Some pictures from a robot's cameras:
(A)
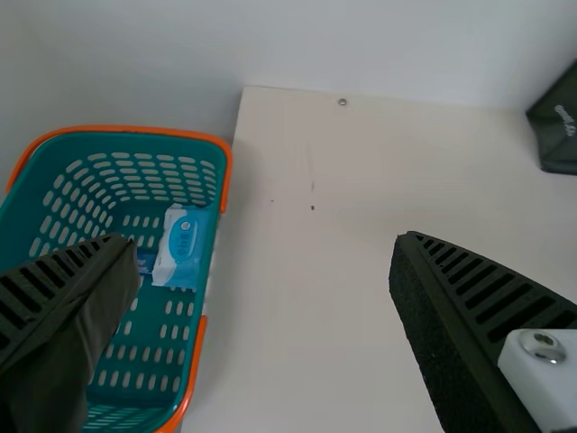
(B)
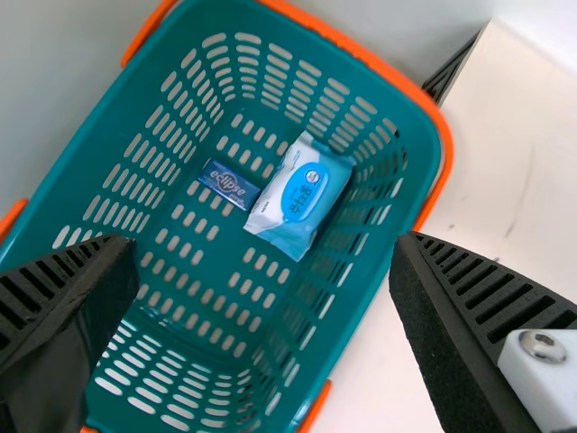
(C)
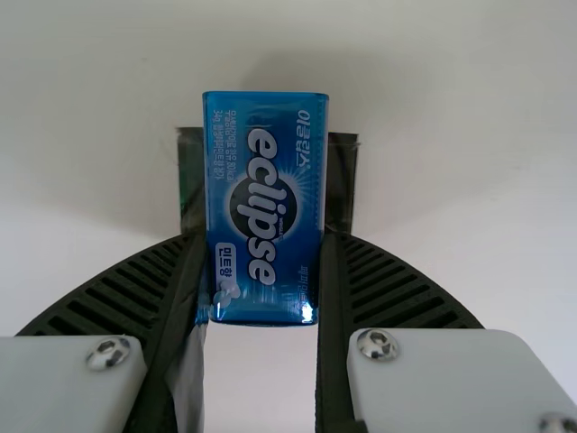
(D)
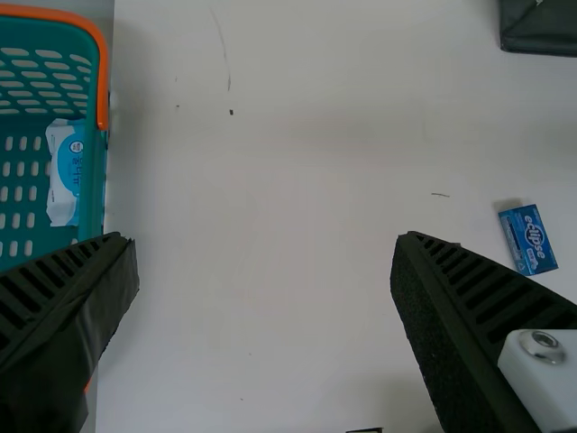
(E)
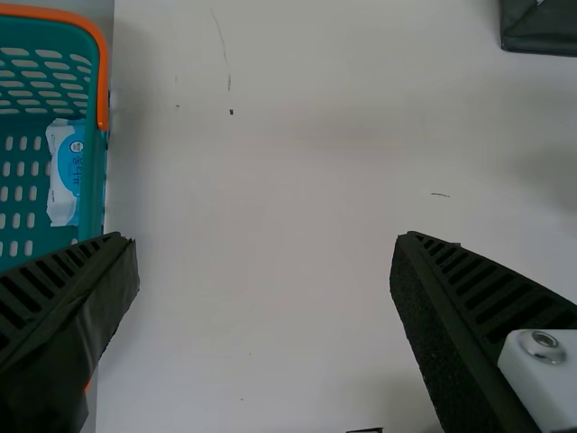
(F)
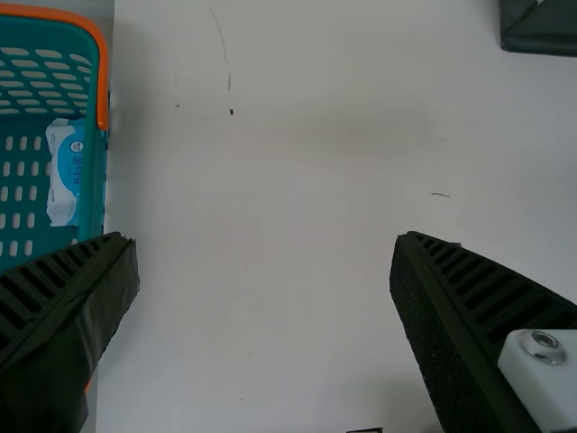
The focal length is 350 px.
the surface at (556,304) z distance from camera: 3.0 inches
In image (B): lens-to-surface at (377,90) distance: 12.8 inches
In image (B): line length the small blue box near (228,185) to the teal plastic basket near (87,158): 7.7 inches
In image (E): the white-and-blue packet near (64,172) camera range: 17.5 inches
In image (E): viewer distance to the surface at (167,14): 15.9 inches
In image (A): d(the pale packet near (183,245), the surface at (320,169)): 9.8 inches
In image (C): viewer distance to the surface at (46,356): 2.5 inches
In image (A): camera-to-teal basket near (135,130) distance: 19.5 inches
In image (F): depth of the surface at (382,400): 14.0 inches
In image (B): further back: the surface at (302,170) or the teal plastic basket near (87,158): the surface at (302,170)
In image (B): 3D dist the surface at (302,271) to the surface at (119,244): 13.9 inches
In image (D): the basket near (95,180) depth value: 12.2 inches
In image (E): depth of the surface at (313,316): 14.2 inches
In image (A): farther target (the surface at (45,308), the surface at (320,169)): the surface at (320,169)
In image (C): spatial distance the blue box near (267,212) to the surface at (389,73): 2.7 inches
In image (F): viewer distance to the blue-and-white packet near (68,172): 17.5 inches
